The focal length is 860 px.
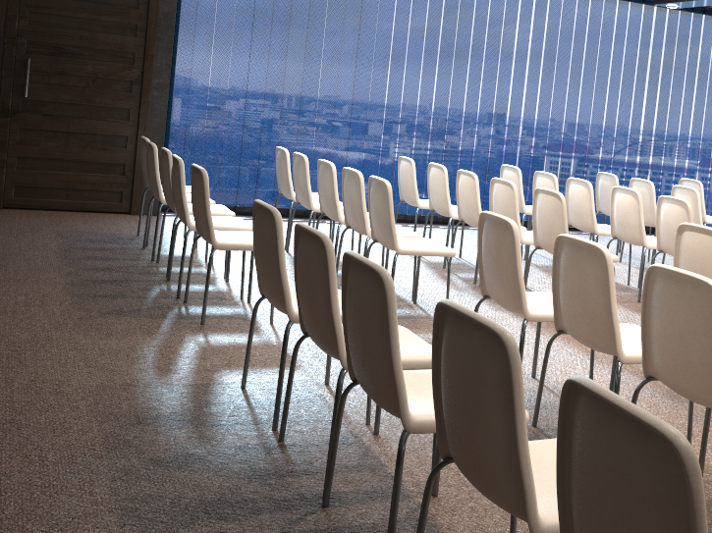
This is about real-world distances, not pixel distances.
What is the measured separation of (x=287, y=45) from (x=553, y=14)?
345 cm

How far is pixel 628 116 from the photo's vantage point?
11.0 m

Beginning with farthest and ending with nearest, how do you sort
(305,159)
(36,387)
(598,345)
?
(305,159), (36,387), (598,345)

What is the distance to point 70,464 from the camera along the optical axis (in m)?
3.16

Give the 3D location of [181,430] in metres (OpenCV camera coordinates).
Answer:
(-0.69, 0.64, 3.55)

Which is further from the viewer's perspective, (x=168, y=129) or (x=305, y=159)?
(x=168, y=129)

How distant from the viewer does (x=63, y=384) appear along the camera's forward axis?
3925 millimetres

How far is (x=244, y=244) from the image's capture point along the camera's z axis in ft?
16.8

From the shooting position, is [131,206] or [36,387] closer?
[36,387]

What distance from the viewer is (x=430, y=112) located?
33.0ft

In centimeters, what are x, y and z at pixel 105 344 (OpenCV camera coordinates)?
(-128, 39, 455)

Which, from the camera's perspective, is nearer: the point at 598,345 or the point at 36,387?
the point at 598,345

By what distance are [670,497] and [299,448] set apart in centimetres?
222

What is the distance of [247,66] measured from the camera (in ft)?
30.1

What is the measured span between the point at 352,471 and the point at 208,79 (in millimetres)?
6562

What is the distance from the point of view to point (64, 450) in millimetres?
3271

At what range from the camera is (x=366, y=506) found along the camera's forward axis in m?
3.05

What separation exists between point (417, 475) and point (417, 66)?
7236 millimetres

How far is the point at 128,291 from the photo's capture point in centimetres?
570

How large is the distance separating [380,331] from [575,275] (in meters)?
1.33

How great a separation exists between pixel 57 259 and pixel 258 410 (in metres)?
3.21

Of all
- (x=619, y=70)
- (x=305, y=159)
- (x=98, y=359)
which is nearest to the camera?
(x=98, y=359)

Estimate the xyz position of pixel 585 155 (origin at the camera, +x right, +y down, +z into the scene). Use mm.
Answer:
(2964, -1423, 10939)
